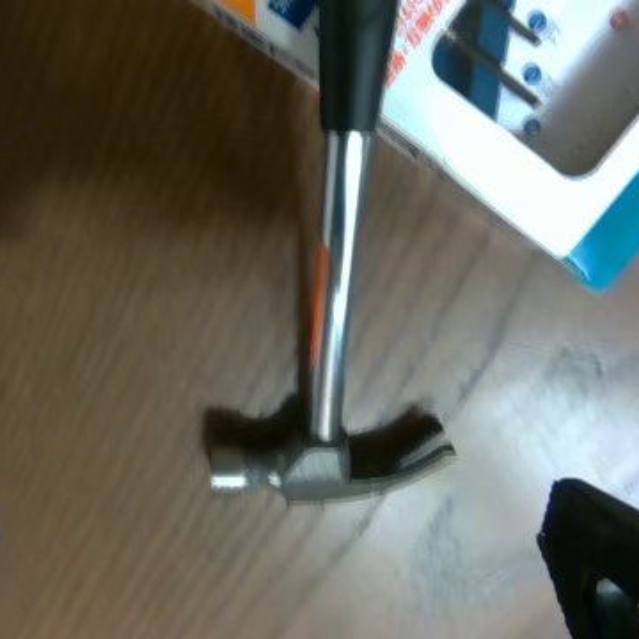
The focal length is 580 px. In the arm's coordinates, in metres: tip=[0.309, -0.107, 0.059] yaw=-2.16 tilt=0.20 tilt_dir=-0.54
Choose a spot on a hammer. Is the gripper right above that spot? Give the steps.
Hammer: at (290, 451)
Where the gripper would land: (266, 381)
Error right in the picture: about 0.006 m
Error up in the picture: about -0.019 m
Picture right, in the arm's axes = (cos(yaw), sin(yaw)) = (cos(-2.16), sin(-2.16)) = (-0.556, -0.831)
Picture up, in the arm's axes = (-sin(yaw), cos(yaw)) = (0.831, -0.556)
Move = error right * picture right + error up * picture up = 0.006 * (-0.556, -0.831) + (-0.019) * (0.831, -0.556) = (-0.019, 0.006) m
Goal = tip + move = (0.309, -0.107) + (-0.019, 0.006) = (0.290, -0.101) m
Length of the move = sqrt((-0.019)^2 + 0.006^2) = 0.01992 m
Lined up (within 0.02 m)? 0.01992 < 0.02, so yes
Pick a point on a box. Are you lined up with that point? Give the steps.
Box: at (574, 103)
Where the gripper would land: (266, 381)
Error right in the picture: about 0.070 m
Error up in the picture: about 0.075 m
Picture right, in the arm's axes = (cos(yaw), sin(yaw)) = (cos(-2.16), sin(-2.16)) = (-0.556, -0.831)
Picture up, in the arm's axes = (-sin(yaw), cos(yaw)) = (0.831, -0.556)
Move = error right * picture right + error up * picture up = 0.070 * (-0.556, -0.831) + 0.075 * (0.831, -0.556) = (0.023, -0.100) m
Goal = tip + move = (0.309, -0.107) + (0.023, -0.100) = (0.332, -0.207) m
Length of the move = sqrt(0.023^2 + (-0.100)^2) = 0.103 m
Lined up (within 0.02 m)? 0.103 >= 0.02, so no
